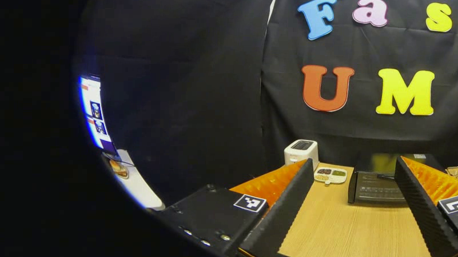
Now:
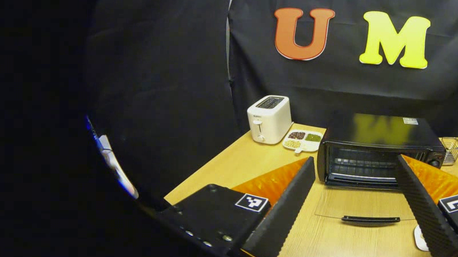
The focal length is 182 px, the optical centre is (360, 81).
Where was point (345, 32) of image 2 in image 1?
[363, 88]
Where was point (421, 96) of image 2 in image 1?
[429, 138]
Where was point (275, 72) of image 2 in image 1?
[303, 121]
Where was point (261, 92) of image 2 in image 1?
[291, 137]
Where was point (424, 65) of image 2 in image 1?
[431, 112]
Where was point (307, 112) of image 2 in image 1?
[332, 155]
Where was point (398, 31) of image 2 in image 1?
[407, 85]
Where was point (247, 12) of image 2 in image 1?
[277, 66]
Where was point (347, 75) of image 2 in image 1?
[365, 124]
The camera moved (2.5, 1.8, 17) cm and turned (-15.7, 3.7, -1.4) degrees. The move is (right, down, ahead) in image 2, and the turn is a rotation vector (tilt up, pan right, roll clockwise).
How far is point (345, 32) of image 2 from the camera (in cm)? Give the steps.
Same point in image 1: (363, 88)
Lens distortion: too large to triangulate
Estimated depth ~ 82.1 cm
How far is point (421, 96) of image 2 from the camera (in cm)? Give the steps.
Same point in image 1: (429, 138)
Lens distortion: too large to triangulate
Estimated depth ~ 87.0 cm
